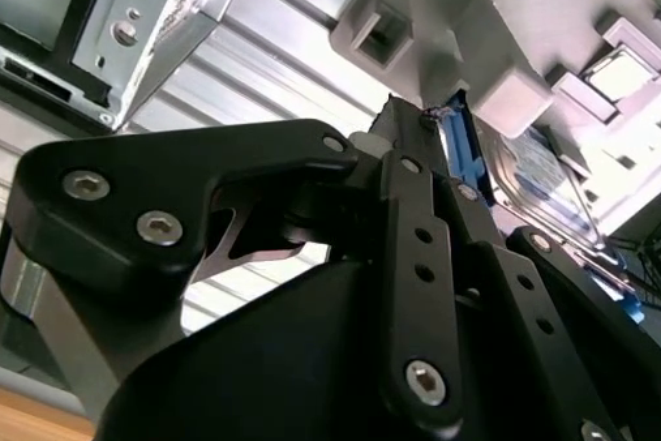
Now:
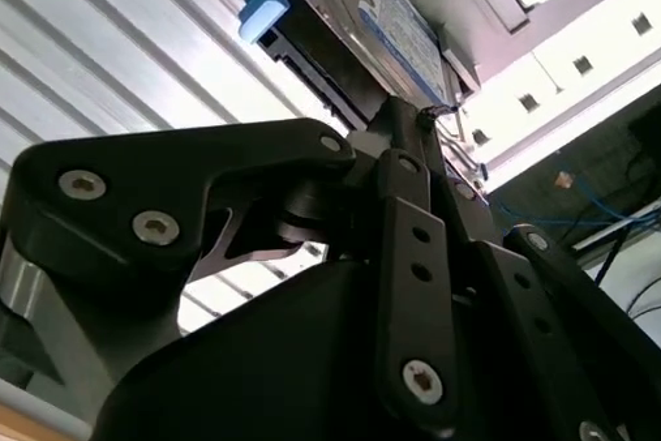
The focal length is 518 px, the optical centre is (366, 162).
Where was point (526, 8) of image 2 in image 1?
[613, 102]
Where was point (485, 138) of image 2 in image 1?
[596, 197]
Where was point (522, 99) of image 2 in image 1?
[620, 160]
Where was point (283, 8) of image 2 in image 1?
hidden
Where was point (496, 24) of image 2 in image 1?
[591, 118]
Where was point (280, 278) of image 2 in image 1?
hidden
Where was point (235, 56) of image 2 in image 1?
hidden
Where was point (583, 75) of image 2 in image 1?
out of view
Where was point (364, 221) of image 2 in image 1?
on the gripper
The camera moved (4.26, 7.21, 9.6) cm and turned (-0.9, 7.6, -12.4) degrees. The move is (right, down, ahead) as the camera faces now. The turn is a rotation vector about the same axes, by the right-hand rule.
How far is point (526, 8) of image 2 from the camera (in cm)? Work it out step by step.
Match in image 1: (613, 102)
Lens distortion: small
With the camera's turn undone = (613, 102) rotated by (0.9, -7.6, 12.4) degrees = (541, 142)
Disparity in y = 142 − 8 = 134 px
Pixels from centre = 142 − 162 = -20 px
Depth = (focal length × move down − pixels from centre × move ahead) ÷ disparity = (518 × 7.21 − (-20) × 9.6) ÷ 134 = (3734.78 − (-192)) ÷ 134 = 3926.78 ÷ 134 = 29.3 cm
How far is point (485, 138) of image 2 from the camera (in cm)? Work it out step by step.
Match in image 1: (596, 197)
Lens distortion: small
With the camera's turn undone = (596, 197) rotated by (0.9, -7.6, 12.4) degrees = (507, 226)
Disparity in y = 226 − 138 = 88 px
Pixels from centre = 226 − 162 = 64 px
Depth = (focal length × move down − pixels from centre × move ahead) ÷ disparity = (518 × 7.21 − 64 × 9.6) ÷ 88 = (3734.78 − 614.4) ÷ 88 = 3120.38 ÷ 88 = 35.5 cm
